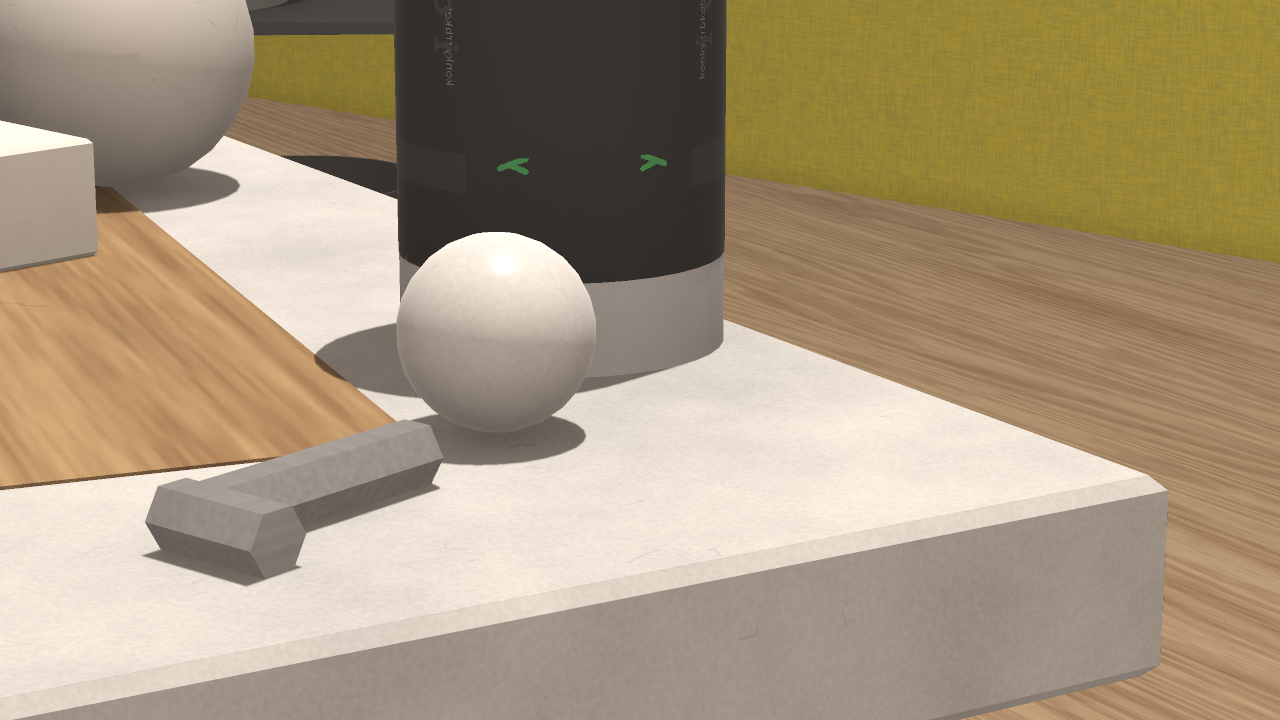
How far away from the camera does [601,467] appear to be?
15.83 inches

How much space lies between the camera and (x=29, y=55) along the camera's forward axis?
56.8 cm

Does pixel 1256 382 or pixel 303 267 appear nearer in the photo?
pixel 303 267

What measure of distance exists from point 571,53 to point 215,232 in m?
0.14

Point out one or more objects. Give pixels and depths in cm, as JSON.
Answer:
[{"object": "hex key", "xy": [289, 497], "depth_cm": 37.0}]

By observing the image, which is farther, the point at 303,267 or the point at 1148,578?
the point at 303,267

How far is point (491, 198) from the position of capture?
44.4cm

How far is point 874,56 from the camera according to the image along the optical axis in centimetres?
404.5

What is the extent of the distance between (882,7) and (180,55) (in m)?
3.50

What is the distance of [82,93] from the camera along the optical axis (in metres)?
0.57

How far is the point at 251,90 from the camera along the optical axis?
4.95 m

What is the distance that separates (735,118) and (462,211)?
3808 mm

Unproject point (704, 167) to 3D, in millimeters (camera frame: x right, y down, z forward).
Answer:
(10, -30, 454)

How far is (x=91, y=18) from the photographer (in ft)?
1.85

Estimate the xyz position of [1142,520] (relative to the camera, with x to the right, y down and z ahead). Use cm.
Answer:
(6.9, 2.2, 39.7)

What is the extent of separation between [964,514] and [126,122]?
0.25 meters

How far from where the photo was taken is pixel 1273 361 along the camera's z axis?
318.8 cm
